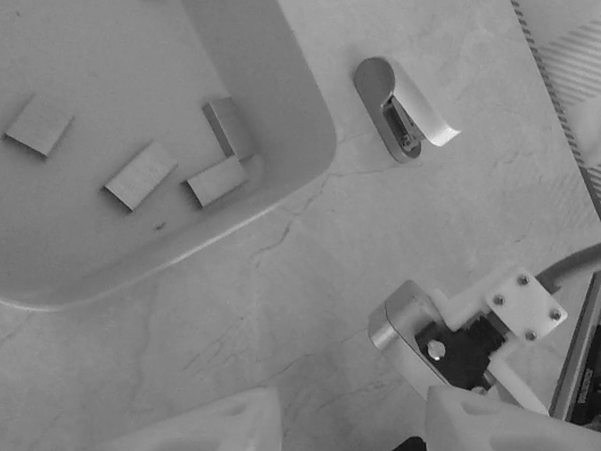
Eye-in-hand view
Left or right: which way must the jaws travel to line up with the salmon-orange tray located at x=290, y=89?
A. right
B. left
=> B. left
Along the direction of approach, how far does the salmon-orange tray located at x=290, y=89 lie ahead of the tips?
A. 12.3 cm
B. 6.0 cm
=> A. 12.3 cm
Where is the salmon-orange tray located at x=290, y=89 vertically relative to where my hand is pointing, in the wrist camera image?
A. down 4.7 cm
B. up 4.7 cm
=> B. up 4.7 cm
